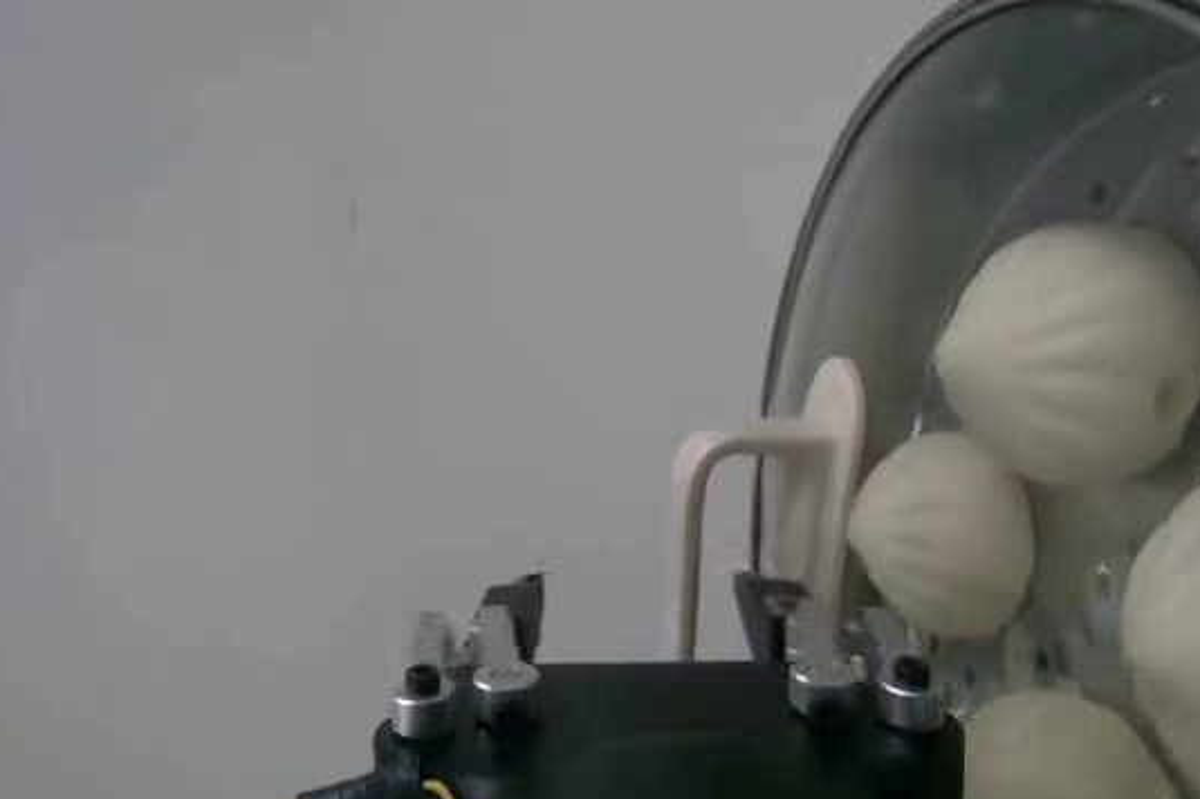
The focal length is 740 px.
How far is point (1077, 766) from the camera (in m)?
0.20
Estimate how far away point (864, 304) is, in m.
0.30
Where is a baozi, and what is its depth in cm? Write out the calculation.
Location: (1075, 344)
Endpoints: (1018, 472), (1139, 229)
Size in pixels = √((1139 − 1018)² + (472 − 229)²) = 271 px
True size ≈ 7.4 cm
Depth = focal length × true size ÷ size in pixels = 740 × 7.4 ÷ 271 = 20.2 cm
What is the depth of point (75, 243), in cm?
49.5
